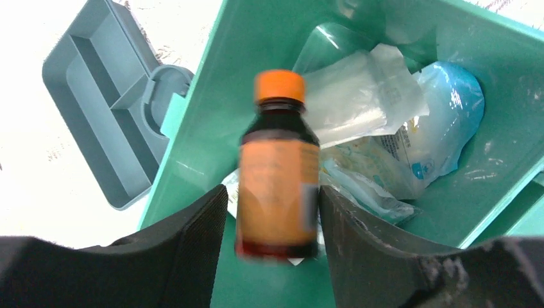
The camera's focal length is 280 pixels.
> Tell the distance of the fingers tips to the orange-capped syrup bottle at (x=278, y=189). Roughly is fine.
3 centimeters.
